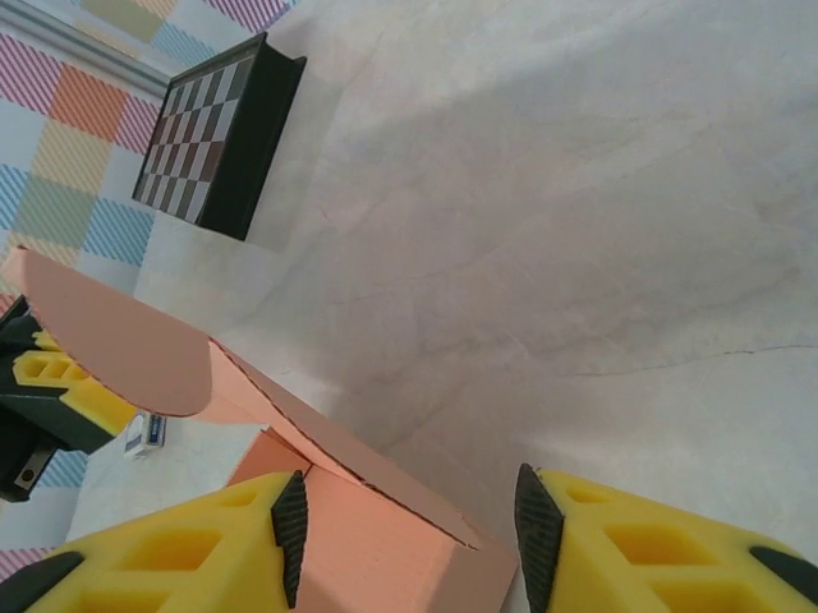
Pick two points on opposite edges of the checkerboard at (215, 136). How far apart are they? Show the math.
Actual size ≈ 17.9 cm
Opposite edges: (186, 221), (249, 38)
Apparent size = √((249 − 186)² + (221 − 38)²) = 194 px
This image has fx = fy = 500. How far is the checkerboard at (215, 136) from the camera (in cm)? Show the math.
Depth = focal length × actual size ÷ apparent size = 500 × 17.9 ÷ 194 = 46.1 cm
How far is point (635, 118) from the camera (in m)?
0.19
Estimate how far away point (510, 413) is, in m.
0.20
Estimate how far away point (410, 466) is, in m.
0.24
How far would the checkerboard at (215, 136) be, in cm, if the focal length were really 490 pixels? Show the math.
Depth = focal length × actual size ÷ apparent size = 490 × 17.9 ÷ 194 = 45.2 cm
